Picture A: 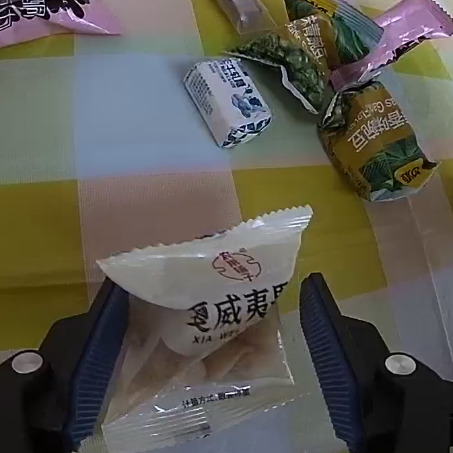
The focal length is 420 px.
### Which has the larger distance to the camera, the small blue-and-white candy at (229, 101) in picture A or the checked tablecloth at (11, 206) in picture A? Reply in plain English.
The small blue-and-white candy lies farther out.

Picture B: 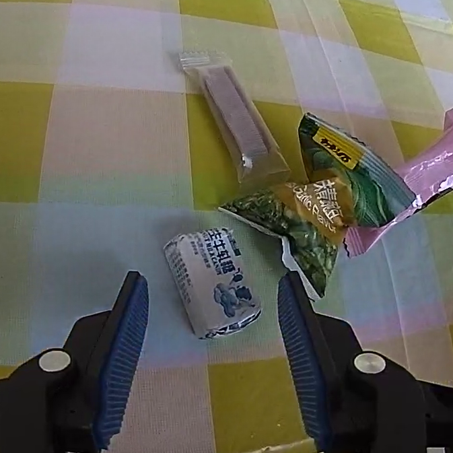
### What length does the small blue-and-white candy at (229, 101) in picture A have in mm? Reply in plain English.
Roughly 36mm.

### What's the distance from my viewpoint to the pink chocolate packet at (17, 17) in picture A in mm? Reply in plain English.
Roughly 137mm from the viewpoint.

